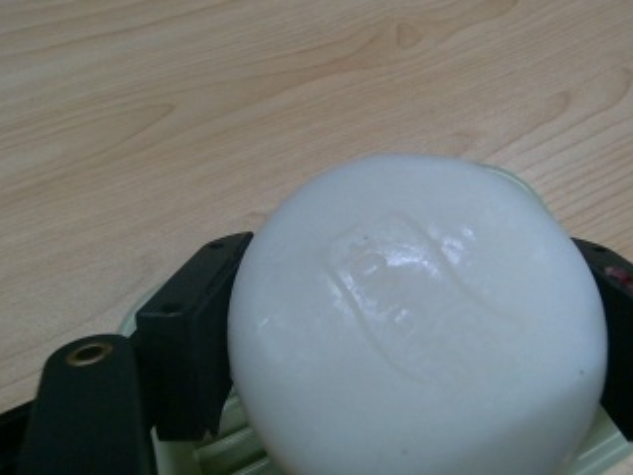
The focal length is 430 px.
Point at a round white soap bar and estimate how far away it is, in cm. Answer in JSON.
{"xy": [418, 321], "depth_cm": 6.8}
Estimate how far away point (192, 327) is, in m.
0.067
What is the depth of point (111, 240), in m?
0.148
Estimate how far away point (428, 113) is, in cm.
17.3
